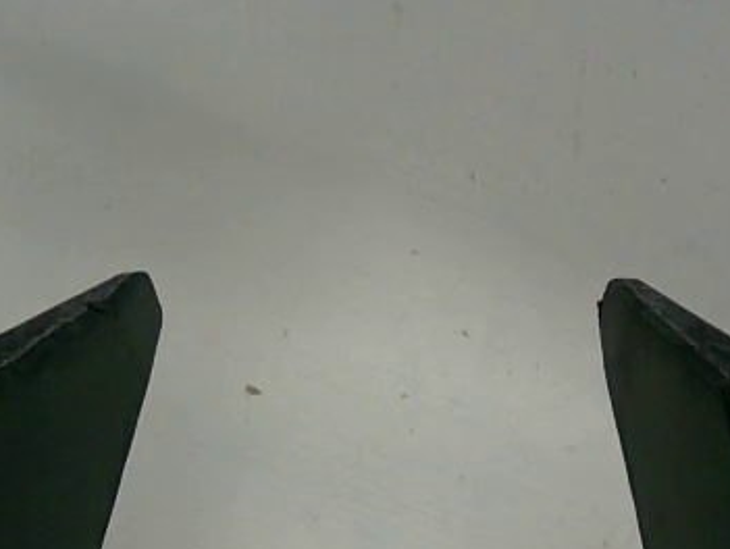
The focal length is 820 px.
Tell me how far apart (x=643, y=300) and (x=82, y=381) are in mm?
85

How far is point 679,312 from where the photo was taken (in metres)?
0.120

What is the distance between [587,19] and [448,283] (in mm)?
176

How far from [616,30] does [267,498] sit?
0.313 metres

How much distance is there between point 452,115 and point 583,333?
0.132 meters

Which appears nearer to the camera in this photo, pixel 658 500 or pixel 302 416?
pixel 658 500

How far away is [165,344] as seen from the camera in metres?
0.375

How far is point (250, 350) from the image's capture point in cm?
38.3

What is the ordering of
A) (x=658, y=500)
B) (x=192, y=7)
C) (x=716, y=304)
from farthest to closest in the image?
1. (x=716, y=304)
2. (x=192, y=7)
3. (x=658, y=500)

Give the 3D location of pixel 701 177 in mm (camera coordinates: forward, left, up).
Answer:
(449, -190, 54)

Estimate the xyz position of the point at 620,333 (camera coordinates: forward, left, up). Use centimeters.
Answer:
(13.6, -4.3, -1.0)

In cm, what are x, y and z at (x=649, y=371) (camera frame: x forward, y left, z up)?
(12.0, -4.2, -1.4)

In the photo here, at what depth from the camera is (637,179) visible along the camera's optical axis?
0.439 m

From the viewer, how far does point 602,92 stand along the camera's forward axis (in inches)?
17.46

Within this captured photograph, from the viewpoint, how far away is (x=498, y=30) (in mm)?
436

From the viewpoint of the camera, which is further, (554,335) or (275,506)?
(554,335)

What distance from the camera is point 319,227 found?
1.307 ft

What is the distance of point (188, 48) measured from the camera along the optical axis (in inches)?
15.64

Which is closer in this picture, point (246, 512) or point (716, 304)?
point (246, 512)

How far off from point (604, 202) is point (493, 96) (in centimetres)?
8.2

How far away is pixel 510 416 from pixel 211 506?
0.479 ft

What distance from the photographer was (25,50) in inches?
15.02

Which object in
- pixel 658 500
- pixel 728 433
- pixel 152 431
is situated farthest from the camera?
pixel 152 431
